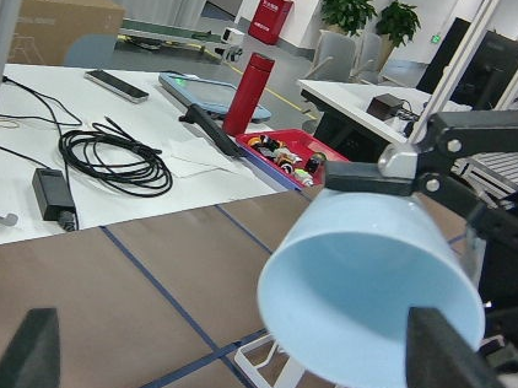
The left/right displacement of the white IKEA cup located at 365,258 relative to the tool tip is 0.067 metres right.
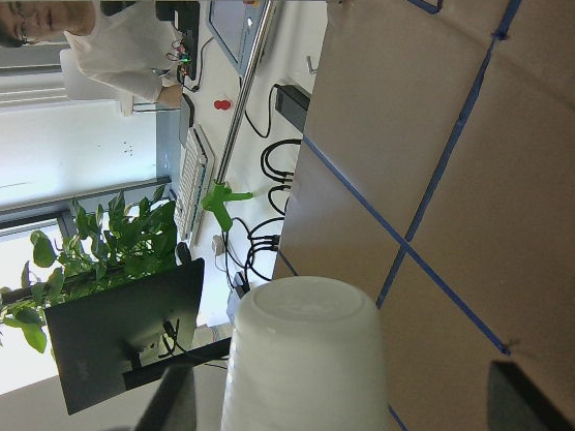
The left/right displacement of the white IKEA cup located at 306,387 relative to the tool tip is 0.011 metres left.
